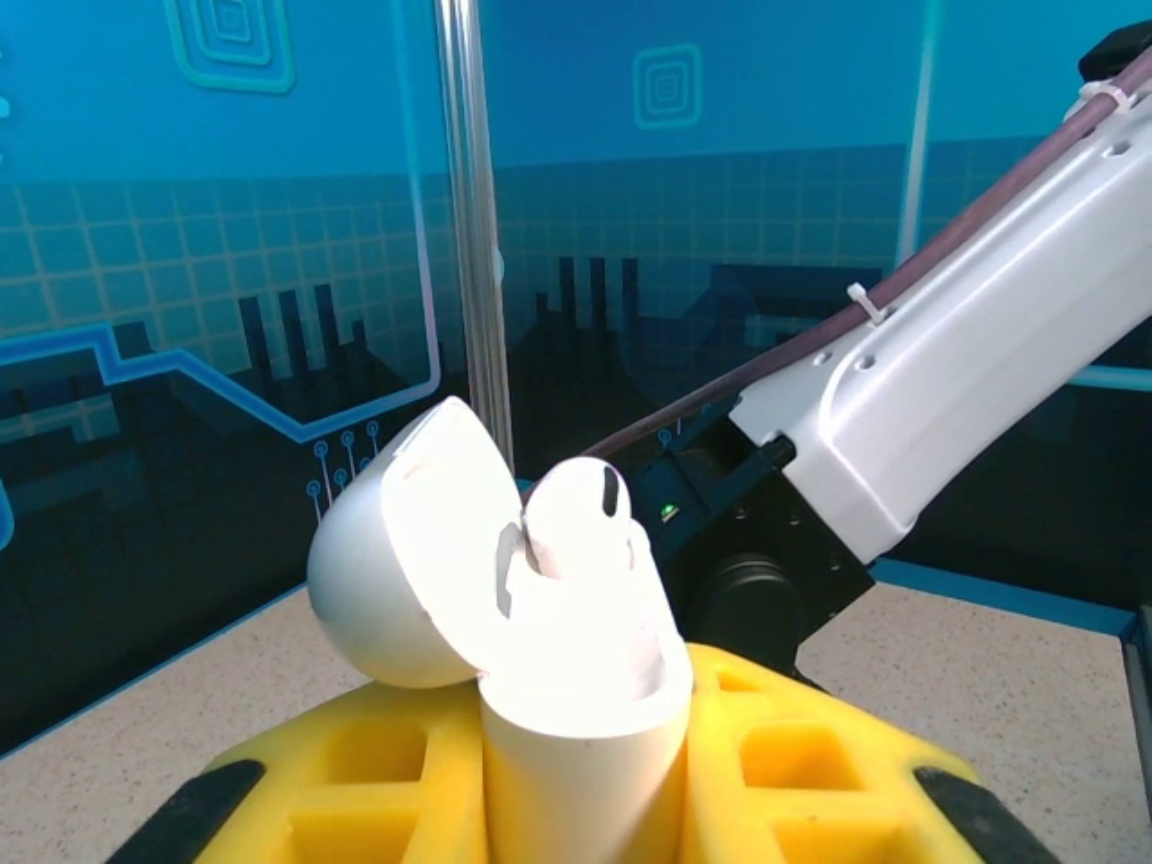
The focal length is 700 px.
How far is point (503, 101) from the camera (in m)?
0.820
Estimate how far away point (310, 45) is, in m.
0.676
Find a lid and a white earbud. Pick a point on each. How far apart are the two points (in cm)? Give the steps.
Lid: pixel (414, 544), depth ≈ 6.1 cm
White earbud: pixel (578, 513), depth ≈ 9.2 cm
Offset in the image plane ≈ 1.4 cm
Depth offset = 9.2 - 6.1 = 3.1 cm
Straight-line distance = sqrt(offset in the image plane^2 + depth offset^2) = sqrt(1.4^2 + 3.1^2) = 3.4 cm
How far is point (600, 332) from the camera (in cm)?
85.0
